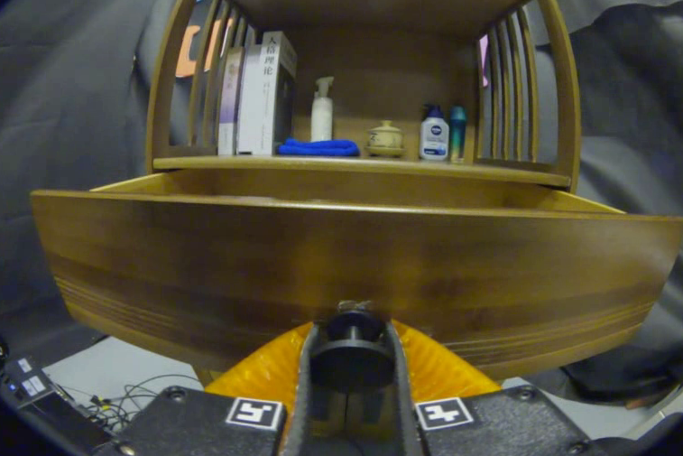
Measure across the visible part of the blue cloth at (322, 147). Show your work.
Physical span ≈ 13.9 cm
Opposite edges: (280, 146), (357, 148)
Apparent span = √((357 - 280)² + (148 - 146)²) = 77 px
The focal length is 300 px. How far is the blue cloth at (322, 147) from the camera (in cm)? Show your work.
Depth = focal length · physical span / apparent span = 300 · 13.9 / 77 = 54.2 cm
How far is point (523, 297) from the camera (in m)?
0.15
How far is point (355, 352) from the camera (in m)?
0.11
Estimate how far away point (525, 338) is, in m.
0.16
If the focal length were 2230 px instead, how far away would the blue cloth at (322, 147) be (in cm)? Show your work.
Depth = focal length · physical span / apparent span = 2230 · 13.9 / 77 = 402.6 cm
